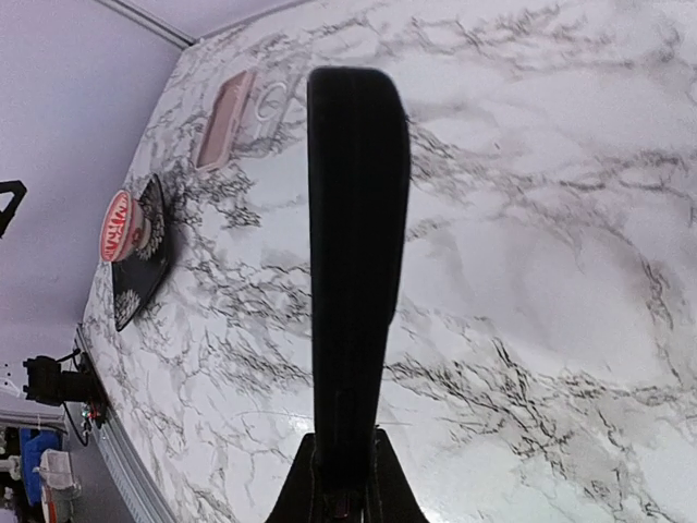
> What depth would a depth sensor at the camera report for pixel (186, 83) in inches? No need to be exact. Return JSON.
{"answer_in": 25}
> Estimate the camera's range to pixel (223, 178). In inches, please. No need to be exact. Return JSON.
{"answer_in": 18}
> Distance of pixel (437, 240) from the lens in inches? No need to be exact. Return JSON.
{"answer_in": 10}
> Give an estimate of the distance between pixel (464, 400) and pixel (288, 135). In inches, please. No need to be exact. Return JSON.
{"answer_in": 12}
